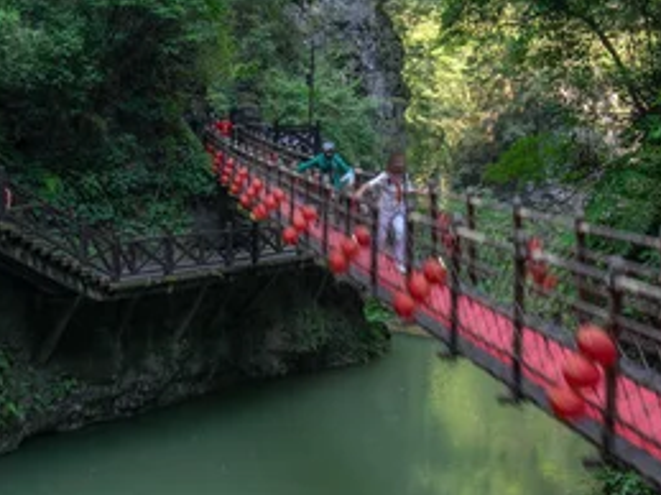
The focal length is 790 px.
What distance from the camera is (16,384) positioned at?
11.6m

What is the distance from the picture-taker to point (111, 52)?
513 inches

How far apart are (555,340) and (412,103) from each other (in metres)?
22.8

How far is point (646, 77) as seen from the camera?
9533 millimetres

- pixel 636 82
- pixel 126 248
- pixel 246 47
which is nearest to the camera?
pixel 636 82

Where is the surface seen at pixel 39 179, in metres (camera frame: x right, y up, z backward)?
(-4.86, 1.12, -12.57)

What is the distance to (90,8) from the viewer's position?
12449 millimetres

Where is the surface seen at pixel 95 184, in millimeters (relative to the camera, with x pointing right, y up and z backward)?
(-4115, 1088, -13297)

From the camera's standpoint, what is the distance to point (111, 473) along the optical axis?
11446mm

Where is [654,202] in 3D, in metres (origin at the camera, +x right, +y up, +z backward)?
(2.89, 0.45, -7.59)

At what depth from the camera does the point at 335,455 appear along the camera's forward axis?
13041 mm

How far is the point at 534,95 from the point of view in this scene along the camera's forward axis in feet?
45.4

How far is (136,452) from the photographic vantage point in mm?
12165

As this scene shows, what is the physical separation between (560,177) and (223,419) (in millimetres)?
6859

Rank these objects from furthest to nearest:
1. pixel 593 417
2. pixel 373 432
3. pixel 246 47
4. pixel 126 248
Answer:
pixel 246 47 > pixel 373 432 > pixel 126 248 > pixel 593 417

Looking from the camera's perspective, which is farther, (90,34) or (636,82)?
(90,34)

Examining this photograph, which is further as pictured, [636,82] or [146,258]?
[146,258]

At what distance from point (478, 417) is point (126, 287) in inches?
291

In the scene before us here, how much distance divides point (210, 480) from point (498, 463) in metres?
4.76

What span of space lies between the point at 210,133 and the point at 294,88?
4.11 meters

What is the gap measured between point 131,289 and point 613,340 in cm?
865

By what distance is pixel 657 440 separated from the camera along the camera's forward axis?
13.7ft

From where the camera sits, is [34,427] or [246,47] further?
[246,47]
